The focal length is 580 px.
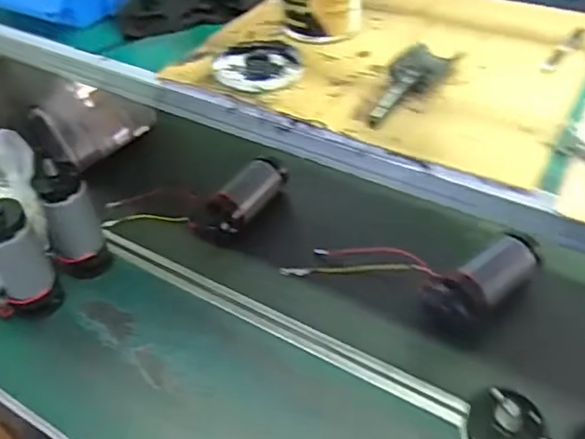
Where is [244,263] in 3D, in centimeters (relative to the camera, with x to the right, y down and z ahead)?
(-9.1, 8.3, 109.7)

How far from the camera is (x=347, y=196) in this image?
109.7 centimetres

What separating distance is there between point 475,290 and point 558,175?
1.194 ft

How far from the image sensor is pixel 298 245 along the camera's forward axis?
1.105m

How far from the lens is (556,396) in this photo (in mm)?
1129

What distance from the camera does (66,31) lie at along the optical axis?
3.024 feet

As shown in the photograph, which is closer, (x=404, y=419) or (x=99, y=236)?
(x=404, y=419)

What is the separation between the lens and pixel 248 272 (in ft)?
3.549

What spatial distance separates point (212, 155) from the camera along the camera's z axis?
4.425ft

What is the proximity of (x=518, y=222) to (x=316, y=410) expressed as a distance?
1.300 ft

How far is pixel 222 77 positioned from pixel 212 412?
0.475m

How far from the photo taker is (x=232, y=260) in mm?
1103

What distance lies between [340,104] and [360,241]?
0.435 meters

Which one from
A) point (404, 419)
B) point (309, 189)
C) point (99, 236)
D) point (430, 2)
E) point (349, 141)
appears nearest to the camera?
point (349, 141)

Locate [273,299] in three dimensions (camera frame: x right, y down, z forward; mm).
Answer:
(-35, 145, 1045)

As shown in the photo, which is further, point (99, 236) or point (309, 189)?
point (309, 189)

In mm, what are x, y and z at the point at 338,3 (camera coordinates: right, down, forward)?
(65, -304, 810)

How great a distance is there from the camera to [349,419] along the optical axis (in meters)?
0.805

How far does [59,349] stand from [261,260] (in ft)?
1.259

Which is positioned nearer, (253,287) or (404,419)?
(404,419)

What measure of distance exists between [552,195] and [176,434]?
1.957ft

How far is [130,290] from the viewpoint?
3.254 feet

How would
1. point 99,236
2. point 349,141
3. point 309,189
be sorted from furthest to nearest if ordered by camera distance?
1. point 309,189
2. point 99,236
3. point 349,141
